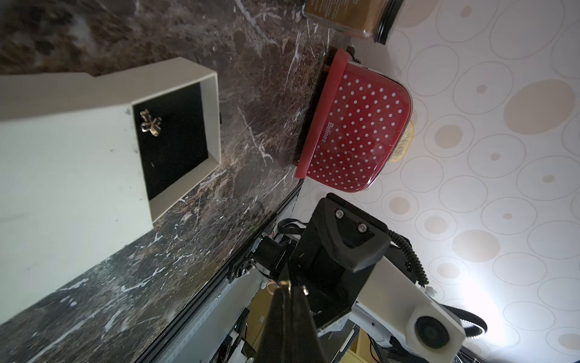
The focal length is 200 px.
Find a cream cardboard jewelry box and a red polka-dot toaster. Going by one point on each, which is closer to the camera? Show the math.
Cream cardboard jewelry box: pixel (77, 208), depth ≈ 8.9 cm
Red polka-dot toaster: pixel (363, 109), depth ≈ 40.4 cm
Comparison: 8.9 < 40.4
Closer to the camera: cream cardboard jewelry box
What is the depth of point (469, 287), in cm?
64.0
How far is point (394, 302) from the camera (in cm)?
18.0
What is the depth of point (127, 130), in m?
0.093
